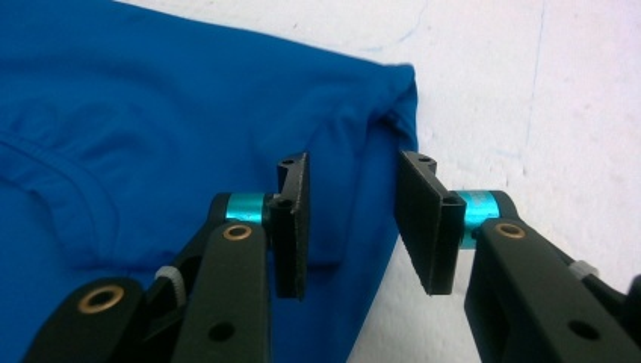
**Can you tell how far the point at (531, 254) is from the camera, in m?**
Approx. 0.063 m

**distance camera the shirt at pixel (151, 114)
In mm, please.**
Approx. 176 mm

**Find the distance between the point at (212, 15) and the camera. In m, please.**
Approx. 0.234 m

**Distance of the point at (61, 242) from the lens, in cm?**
Approx. 12.7 cm

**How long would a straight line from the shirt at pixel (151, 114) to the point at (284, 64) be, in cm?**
Approx. 7.8 cm

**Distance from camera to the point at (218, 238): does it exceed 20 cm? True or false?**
False

